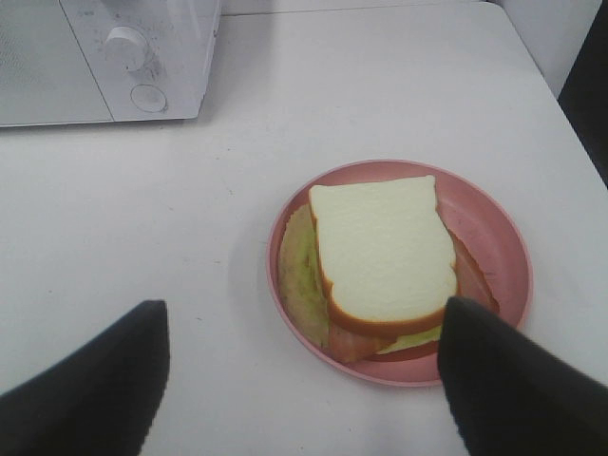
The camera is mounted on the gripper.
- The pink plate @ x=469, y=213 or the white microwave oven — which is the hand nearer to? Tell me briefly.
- It would be the pink plate.
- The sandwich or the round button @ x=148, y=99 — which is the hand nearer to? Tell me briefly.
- It would be the sandwich.
